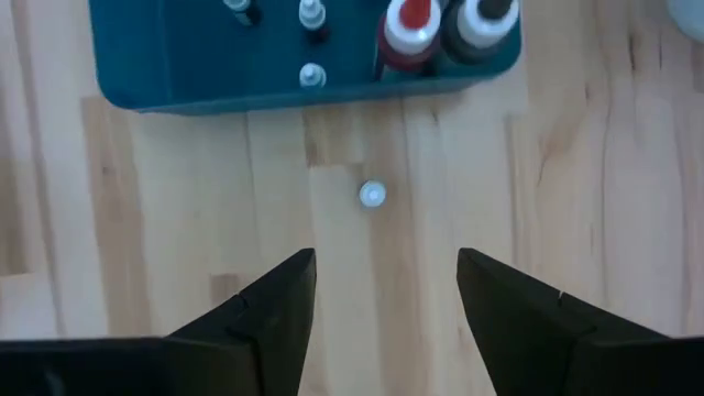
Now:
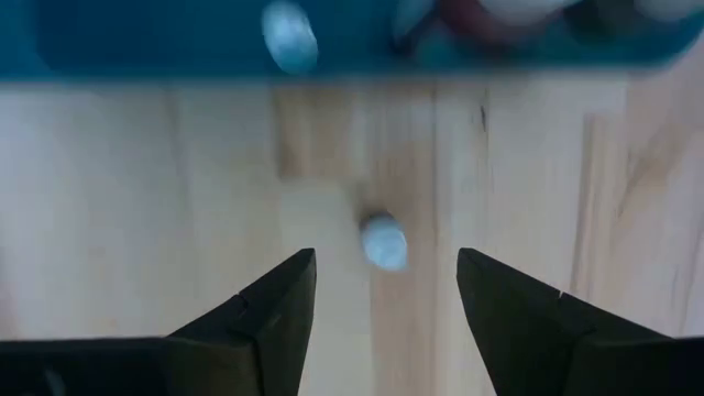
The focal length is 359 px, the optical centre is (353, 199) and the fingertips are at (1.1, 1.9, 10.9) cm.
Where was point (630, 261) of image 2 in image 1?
[554, 220]
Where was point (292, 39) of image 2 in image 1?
[312, 71]
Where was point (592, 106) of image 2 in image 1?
[506, 108]
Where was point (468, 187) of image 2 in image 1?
[430, 168]
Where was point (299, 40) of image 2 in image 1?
[316, 73]
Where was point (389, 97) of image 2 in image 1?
[374, 112]
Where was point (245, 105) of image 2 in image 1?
[287, 121]
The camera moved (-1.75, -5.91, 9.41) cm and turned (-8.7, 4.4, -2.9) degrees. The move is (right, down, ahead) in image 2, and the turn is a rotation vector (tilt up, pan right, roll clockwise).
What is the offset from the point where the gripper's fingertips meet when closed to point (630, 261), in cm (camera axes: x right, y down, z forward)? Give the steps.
In image 1: (554, 220)
Lens distortion: small
Corrected for the turn = (554, 220) rotated by (8.7, -4.4, 2.9) degrees = (519, 175)
Disparity in x = 519 - 630 = -111 px
Pixels from centre = 519 - 353 = 166 px
Depth = (focal length * move right - pixels from centre * move ahead) / disparity = (359 * (-1.75) - 166 * 9.41) / (-111) = (-628.25 - 1562.06) / (-111) = -2190.31 / (-111) = 19.7 cm
Right of the camera ≈ 15.5 cm
Down from the camera ≈ 3.4 cm
Offset = (right, down, depth) - fingertips = (15.5, 3.4, 19.7) - (1.1, 1.9, 10.9) = (14.4, 1.5, 8.8) cm
Between the fingers? no
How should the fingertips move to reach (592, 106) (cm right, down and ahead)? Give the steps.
In image 1: (506, 108)
Lens distortion: small
Corrected for the turn = (506, 108) rotated by (8.7, -4.4, 2.9) degrees = (487, 59)
Disparity in x = 487 - 592 = -105 px
Pixels from centre = 487 - 353 = 134 px
Depth = (focal length * move right - pixels from centre * move ahead) / disparity = (359 * (-1.75) - 134 * 9.41) / (-105) = (-628.25 - 1260.94) / (-105) = -1889.19 / (-105) = 18.0 cm
Right of the camera ≈ 12.2 cm
Down from the camera ≈ -4.8 cm
Offset = (right, down, depth) - fingertips = (12.2, -4.8, 18.0) - (1.1, 1.9, 10.9) = (11.1, -6.7, 7.1) cm
Between the fingers? no
